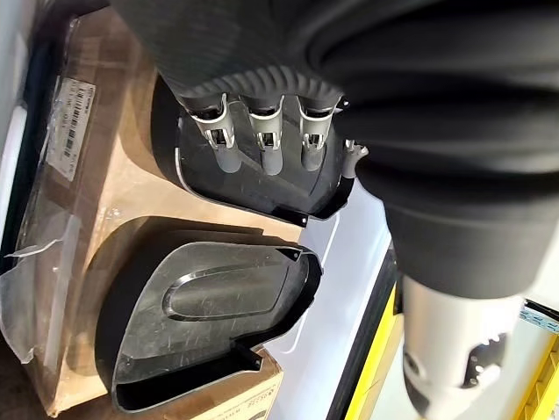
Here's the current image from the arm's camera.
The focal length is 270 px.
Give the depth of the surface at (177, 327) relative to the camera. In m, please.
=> 0.242 metres
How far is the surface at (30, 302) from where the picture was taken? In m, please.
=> 0.211 metres
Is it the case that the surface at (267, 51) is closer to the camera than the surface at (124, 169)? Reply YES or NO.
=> YES
